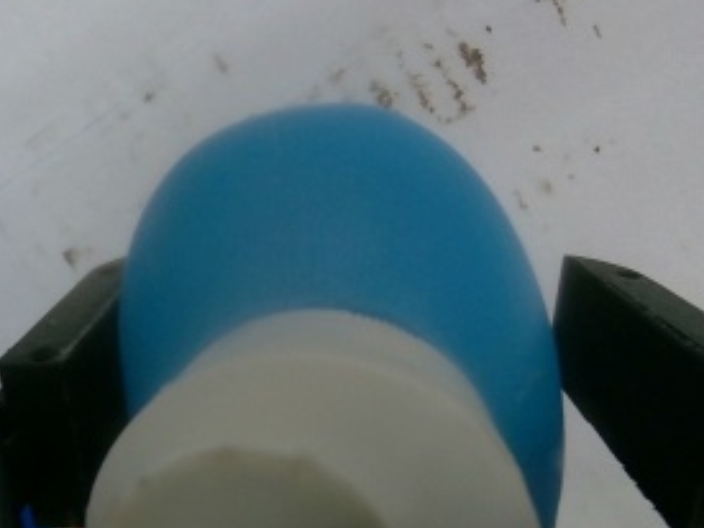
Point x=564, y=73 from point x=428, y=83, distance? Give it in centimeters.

~4.9 cm

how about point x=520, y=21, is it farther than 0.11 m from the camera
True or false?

True

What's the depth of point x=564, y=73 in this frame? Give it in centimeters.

~20.9 cm

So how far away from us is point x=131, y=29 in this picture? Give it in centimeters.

~21.0 cm

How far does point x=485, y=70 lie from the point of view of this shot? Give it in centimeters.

~20.9 cm

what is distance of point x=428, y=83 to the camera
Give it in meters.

~0.211 m

